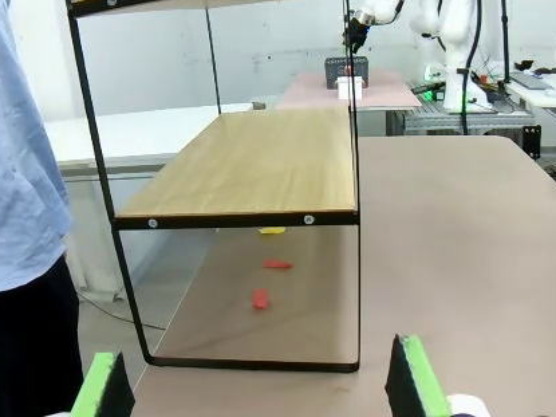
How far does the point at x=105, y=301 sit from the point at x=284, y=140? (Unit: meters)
They're about 1.690 meters apart.
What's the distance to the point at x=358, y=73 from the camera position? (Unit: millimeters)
Approximately 2079 millimeters.
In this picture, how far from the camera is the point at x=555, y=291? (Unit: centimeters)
Close to 49.1 centimeters.
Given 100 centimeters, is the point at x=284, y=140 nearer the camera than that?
yes
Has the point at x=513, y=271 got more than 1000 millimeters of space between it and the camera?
no
